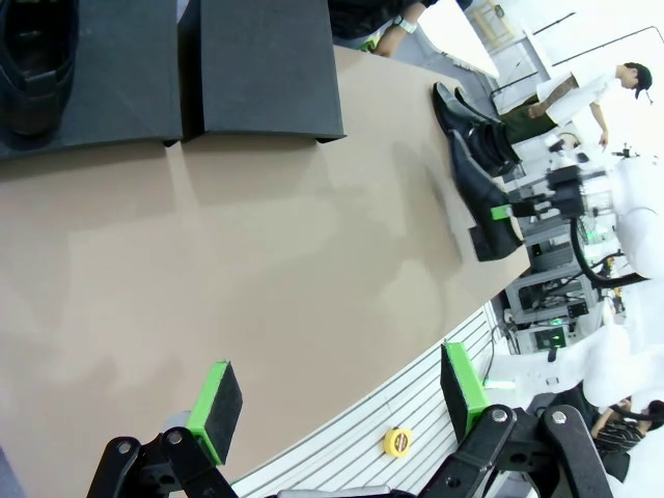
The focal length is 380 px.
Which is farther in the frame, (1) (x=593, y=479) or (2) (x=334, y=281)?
(2) (x=334, y=281)

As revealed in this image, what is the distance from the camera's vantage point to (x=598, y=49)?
274.1 cm

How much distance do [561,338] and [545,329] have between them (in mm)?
157

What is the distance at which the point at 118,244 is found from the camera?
0.347m

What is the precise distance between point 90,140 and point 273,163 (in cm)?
25.9

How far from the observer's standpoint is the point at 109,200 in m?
0.348

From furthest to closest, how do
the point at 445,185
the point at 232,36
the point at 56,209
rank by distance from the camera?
1. the point at 445,185
2. the point at 232,36
3. the point at 56,209

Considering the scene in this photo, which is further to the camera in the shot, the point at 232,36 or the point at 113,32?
the point at 232,36

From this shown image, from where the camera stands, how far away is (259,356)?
42.1 cm

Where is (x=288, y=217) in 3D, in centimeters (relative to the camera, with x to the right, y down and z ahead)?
(-6.1, -5.0, 49.8)

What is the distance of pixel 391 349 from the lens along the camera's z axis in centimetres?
56.1

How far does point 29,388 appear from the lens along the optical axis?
9.88 inches

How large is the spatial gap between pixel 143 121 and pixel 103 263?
146 mm

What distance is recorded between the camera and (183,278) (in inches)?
15.18

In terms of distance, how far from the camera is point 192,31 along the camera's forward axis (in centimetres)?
38.0

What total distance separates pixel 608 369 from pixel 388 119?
740 mm

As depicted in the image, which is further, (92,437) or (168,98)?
(168,98)

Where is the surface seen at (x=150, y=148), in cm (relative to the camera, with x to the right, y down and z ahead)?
(-21.3, -12.3, 39.2)

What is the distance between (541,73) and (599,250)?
6.661ft

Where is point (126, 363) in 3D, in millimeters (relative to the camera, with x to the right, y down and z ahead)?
(-205, 107, 323)

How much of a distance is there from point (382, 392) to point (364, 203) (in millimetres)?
374

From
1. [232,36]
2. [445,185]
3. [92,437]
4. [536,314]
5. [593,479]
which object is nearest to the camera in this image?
[593,479]

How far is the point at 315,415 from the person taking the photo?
447 millimetres
